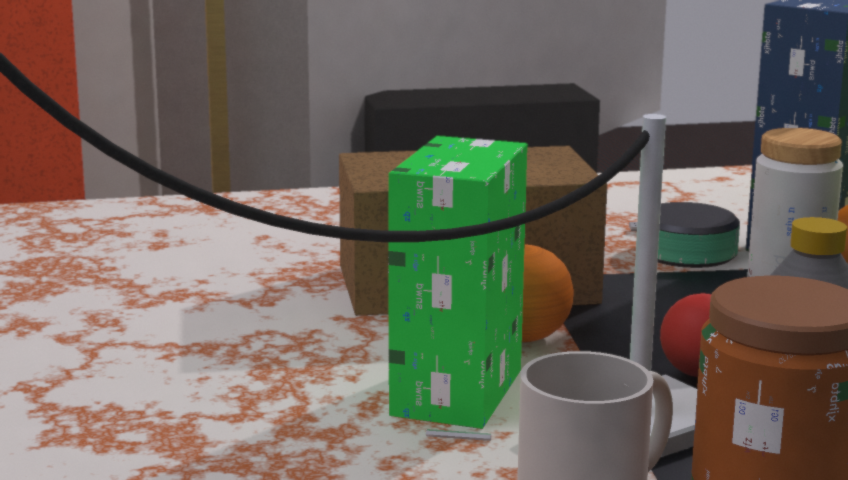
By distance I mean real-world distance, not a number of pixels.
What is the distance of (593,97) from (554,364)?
3.589 meters

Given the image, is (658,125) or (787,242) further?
(787,242)

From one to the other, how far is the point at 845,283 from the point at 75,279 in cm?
63.3

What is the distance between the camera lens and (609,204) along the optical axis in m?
1.392

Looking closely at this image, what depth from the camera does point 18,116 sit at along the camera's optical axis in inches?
107.84

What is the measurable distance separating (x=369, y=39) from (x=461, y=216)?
346.9 cm

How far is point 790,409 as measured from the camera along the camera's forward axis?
2.333 feet

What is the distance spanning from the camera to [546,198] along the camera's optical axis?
43.04 inches

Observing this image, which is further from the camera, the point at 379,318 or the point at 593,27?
the point at 593,27

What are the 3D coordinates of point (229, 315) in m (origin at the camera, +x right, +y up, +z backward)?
(-0.147, -0.057, -1.101)

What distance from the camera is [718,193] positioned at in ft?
4.694

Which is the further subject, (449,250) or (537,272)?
(537,272)

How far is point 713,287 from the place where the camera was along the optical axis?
1.166 metres

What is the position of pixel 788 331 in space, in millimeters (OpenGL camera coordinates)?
(176, -44, -703)

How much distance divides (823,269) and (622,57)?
495.5cm

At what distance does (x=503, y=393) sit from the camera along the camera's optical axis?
0.957 meters

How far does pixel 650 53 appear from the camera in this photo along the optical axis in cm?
588.2
